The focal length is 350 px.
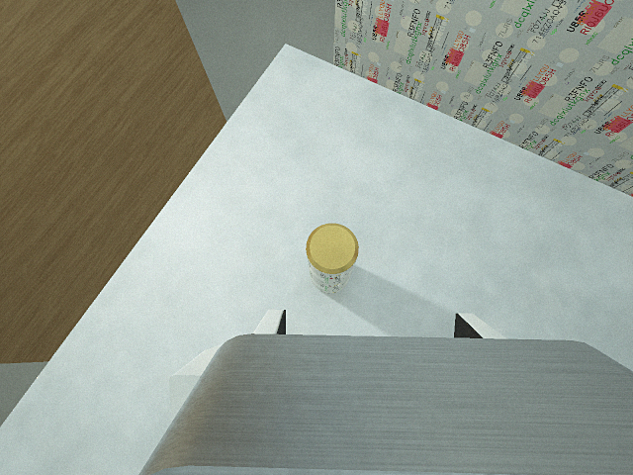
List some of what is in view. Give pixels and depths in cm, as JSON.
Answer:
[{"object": "can", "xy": [331, 256], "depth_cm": 34.8}]

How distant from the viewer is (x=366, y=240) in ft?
1.613

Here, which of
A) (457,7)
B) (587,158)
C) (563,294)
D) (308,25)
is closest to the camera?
(563,294)

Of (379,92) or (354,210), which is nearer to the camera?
(354,210)

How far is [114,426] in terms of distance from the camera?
42.8cm

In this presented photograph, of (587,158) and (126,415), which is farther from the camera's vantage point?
(587,158)

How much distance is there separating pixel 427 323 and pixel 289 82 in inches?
16.66

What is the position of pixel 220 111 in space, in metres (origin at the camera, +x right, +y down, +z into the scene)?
(-0.264, -0.345, 0.971)

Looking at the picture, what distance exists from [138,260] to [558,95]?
0.763 m

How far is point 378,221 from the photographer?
50.0cm

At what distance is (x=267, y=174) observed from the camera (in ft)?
1.723

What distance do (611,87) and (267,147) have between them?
1.898ft

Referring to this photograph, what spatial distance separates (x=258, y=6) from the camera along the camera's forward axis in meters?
1.839

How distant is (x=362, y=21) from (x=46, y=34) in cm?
54.9

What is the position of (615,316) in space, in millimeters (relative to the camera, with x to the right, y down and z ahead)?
(384, 101, 455)

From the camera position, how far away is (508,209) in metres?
0.502

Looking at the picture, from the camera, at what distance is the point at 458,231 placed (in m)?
0.494

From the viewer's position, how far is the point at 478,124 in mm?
805
